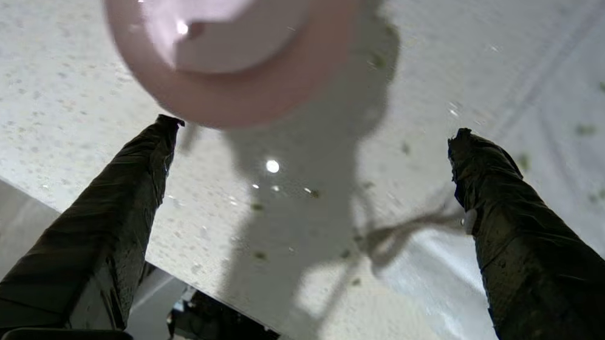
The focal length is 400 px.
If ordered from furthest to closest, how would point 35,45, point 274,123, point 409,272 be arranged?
point 409,272 > point 274,123 > point 35,45

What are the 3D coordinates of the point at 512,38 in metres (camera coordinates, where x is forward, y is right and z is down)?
(0.298, 0.152, -0.096)

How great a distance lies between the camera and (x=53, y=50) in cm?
21.0

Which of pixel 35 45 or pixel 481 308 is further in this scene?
pixel 481 308

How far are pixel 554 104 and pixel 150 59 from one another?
1.011ft

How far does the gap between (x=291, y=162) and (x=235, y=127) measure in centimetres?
4.9

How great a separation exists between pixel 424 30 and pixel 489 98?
0.080 m

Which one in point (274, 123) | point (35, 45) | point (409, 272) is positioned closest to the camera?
point (35, 45)

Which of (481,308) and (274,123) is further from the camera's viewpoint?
(481,308)

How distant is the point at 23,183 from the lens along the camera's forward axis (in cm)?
23.5

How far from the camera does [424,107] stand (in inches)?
11.81

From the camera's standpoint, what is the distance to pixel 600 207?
1.262 ft

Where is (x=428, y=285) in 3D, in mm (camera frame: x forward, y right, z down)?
(344, 106, 97)

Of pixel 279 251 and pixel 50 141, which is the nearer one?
pixel 50 141

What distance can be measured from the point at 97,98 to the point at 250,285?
0.180 metres

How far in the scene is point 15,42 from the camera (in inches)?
8.00

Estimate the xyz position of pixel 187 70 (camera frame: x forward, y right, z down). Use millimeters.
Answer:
(238, -71, -62)

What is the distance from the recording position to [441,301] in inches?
14.11

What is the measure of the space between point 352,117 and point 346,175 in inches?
1.74

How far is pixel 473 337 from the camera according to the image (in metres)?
0.390

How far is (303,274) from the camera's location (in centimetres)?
32.2

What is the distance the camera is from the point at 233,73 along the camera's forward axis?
9.76 inches

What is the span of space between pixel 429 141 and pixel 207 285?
0.674ft
